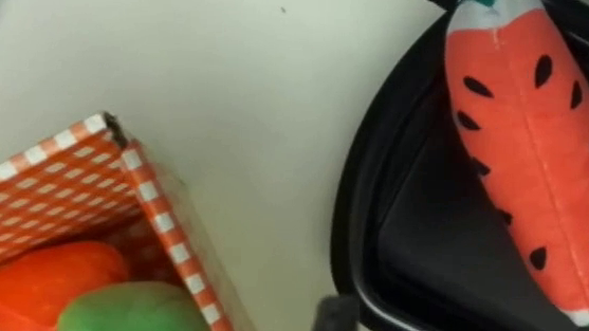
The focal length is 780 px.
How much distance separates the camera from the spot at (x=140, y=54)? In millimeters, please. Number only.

346

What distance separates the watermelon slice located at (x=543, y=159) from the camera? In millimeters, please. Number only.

270

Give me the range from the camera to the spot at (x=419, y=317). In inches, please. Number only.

12.3

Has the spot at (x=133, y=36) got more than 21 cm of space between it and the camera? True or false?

true

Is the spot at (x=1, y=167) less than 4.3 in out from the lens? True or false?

false

